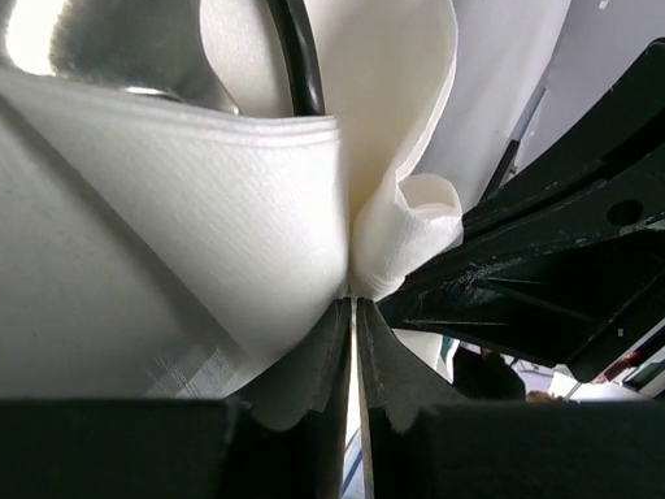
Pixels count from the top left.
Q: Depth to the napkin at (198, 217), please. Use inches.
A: About 3 in.
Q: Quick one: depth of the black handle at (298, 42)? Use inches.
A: Maybe 4 in.
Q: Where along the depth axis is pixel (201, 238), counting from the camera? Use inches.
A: Depth: 4 in.
